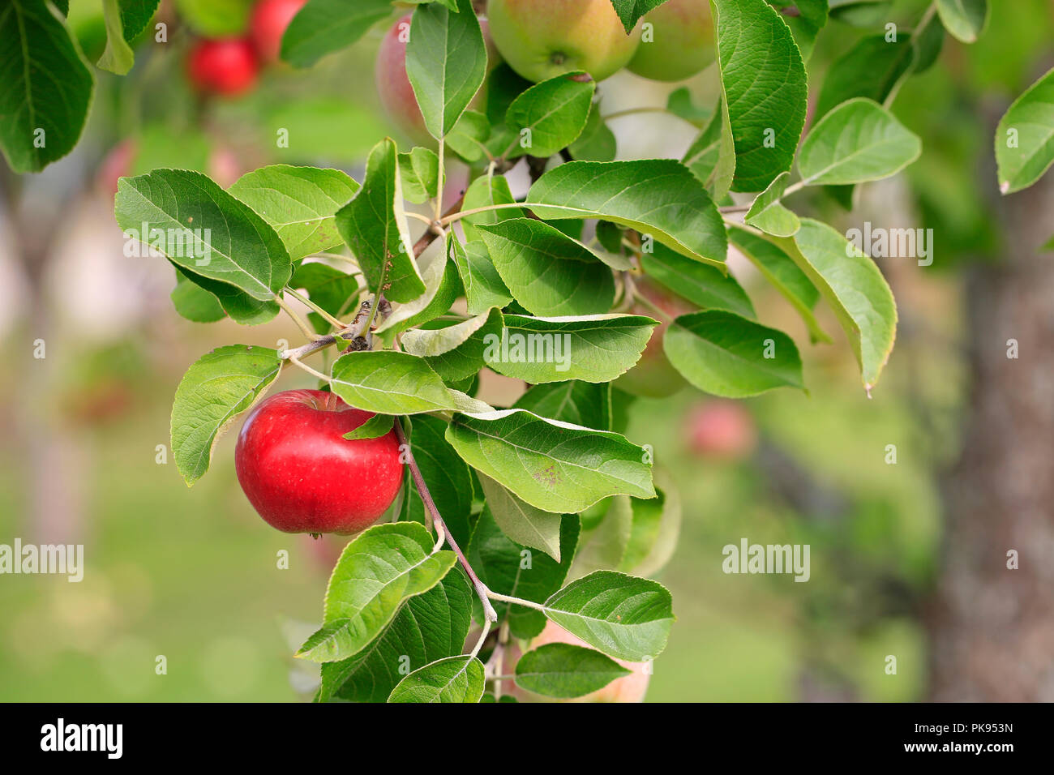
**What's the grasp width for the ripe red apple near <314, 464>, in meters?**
About 0.074 meters

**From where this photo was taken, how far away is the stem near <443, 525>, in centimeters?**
About 54.0 centimeters

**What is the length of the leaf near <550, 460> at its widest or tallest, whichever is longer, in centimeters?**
About 8.7 centimeters

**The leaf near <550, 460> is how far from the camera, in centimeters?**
About 52.0 centimeters

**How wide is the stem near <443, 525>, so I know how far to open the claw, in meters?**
About 0.004 meters

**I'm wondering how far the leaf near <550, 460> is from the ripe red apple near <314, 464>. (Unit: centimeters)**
About 10.4 centimeters

